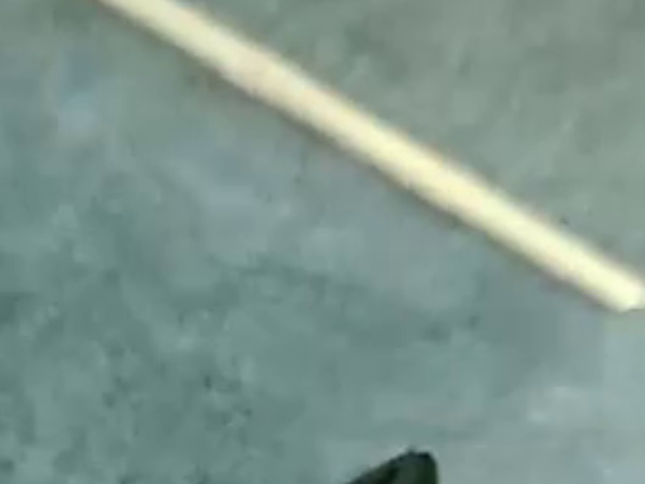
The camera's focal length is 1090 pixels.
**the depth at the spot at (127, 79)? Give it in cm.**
Somewhere near 18.7 cm.

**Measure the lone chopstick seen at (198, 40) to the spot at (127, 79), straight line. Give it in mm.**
approx 13 mm

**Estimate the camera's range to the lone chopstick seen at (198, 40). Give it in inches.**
7.5 in or so.

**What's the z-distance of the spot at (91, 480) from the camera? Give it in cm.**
Somewhere near 16.6 cm.

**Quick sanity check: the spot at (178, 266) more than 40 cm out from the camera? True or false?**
False.

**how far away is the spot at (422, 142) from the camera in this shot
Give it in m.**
0.188 m.

